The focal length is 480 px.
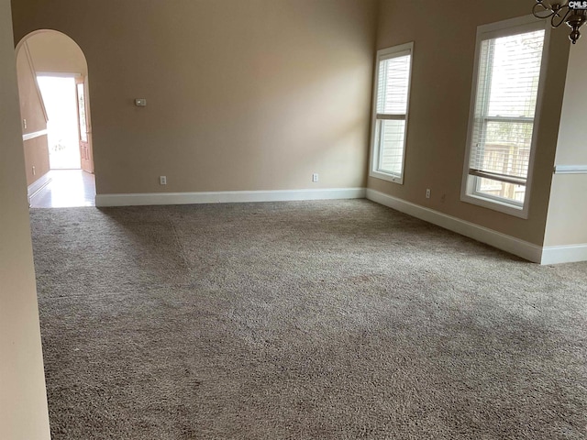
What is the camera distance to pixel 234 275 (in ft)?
13.0

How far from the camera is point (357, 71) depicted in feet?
23.5

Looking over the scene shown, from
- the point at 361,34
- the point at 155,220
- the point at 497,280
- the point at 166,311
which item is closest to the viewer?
the point at 166,311

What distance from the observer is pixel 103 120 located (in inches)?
249

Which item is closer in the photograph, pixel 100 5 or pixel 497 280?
pixel 497 280

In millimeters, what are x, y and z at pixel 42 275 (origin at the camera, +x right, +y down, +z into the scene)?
(-1988, 440, 3838)

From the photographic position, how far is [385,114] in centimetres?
699

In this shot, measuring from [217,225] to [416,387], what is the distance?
366 cm

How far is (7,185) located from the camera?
1206mm

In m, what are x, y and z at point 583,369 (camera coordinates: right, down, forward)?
(1.57, 0.81, 2.62)

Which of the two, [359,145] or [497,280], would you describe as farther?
[359,145]

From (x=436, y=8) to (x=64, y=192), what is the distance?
5.93m

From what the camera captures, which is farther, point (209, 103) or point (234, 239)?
point (209, 103)

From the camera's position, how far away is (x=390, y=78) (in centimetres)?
689

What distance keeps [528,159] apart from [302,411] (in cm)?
343

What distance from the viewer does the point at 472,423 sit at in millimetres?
2141

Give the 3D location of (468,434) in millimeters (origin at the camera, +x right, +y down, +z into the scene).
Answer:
(745, 917, 2064)

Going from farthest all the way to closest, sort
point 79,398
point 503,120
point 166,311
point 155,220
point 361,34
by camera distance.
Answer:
point 361,34
point 155,220
point 503,120
point 166,311
point 79,398

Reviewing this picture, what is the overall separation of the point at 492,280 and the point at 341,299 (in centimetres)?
136

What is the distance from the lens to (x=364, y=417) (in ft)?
7.13

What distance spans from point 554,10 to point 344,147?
15.4ft

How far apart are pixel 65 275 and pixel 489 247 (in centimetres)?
393

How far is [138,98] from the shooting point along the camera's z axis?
252 inches
